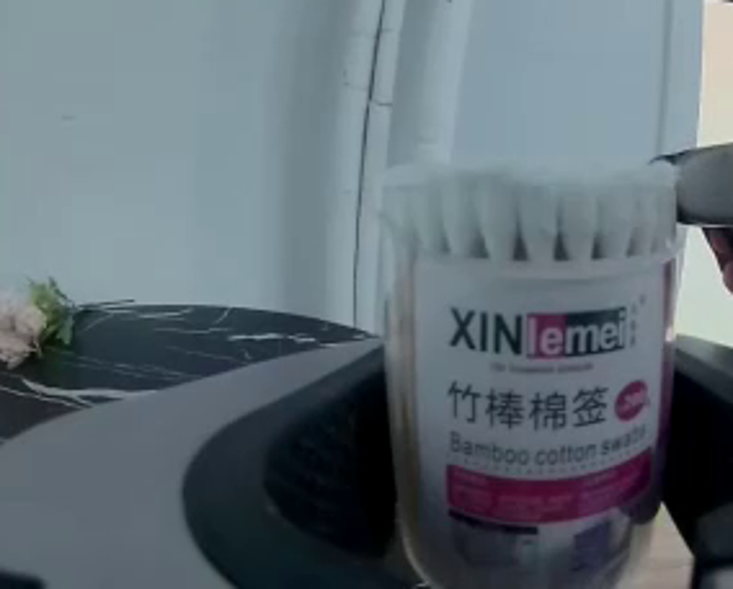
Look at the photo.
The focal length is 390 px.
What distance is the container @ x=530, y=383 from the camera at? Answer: 57 mm
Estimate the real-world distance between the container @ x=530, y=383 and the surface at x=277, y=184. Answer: 1253 mm
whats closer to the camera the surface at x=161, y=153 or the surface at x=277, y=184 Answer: the surface at x=161, y=153
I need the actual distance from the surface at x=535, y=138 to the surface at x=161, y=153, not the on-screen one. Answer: 889 mm
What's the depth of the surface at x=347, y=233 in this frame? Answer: 948 mm
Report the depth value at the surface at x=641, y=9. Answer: 649 mm
